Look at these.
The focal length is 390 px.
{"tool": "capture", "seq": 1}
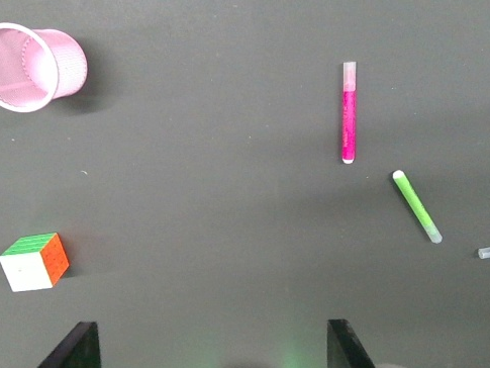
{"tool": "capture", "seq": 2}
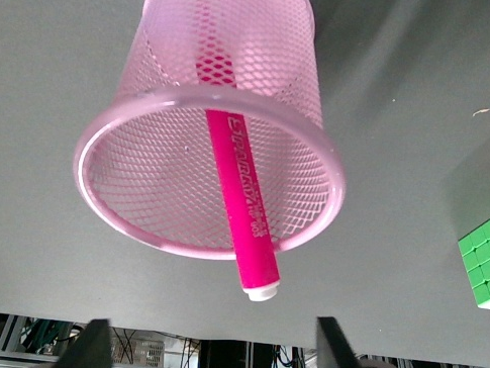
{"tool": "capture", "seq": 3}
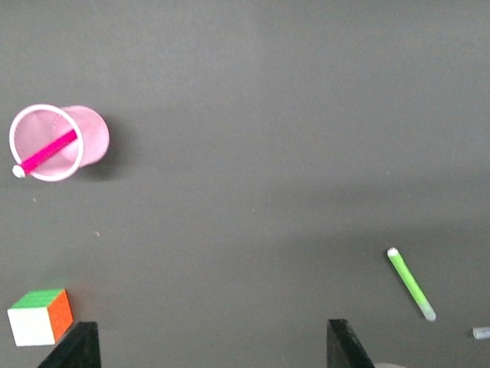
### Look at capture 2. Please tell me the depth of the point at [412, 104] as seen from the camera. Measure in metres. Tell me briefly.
It's roughly 0.221 meters from the lens.

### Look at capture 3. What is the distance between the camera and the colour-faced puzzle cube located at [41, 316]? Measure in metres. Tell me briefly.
I'd say 0.558 meters.

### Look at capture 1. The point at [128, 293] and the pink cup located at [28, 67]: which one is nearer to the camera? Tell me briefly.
The pink cup located at [28, 67] is nearer.

